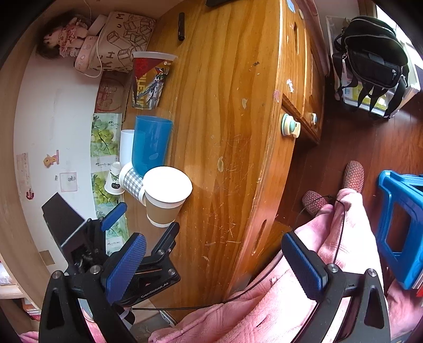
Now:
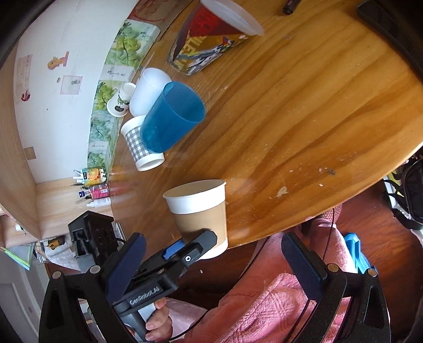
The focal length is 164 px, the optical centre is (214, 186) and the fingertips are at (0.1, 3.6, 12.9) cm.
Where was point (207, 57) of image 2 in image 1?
[154, 88]
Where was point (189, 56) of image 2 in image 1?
[143, 92]
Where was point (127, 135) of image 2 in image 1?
[125, 180]
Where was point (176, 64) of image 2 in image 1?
[138, 104]
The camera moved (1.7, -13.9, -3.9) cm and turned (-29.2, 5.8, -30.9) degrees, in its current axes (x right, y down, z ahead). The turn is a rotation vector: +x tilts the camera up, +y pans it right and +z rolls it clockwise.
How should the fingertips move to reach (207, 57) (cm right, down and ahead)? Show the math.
Same point in image 1: (154, 88)
Lens distortion: too large to triangulate
Depth ≈ 14.6 cm
Right of the camera ≈ -0.8 cm
Down from the camera ≈ -15.0 cm
From the fingertips = (right, down, depth) − fingertips = (-0.8, -15.0, 14.6) − (0.1, 3.6, 12.9) = (-0.9, -18.6, 1.7) cm
Between the fingers? no
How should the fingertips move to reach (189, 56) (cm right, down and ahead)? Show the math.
Same point in image 1: (143, 92)
Lens distortion: too large to triangulate
Depth ≈ 14.2 cm
Right of the camera ≈ -2.8 cm
Down from the camera ≈ -15.0 cm
From the fingertips = (right, down, depth) − fingertips = (-2.8, -15.0, 14.2) − (0.1, 3.6, 12.9) = (-2.9, -18.6, 1.3) cm
Between the fingers? no
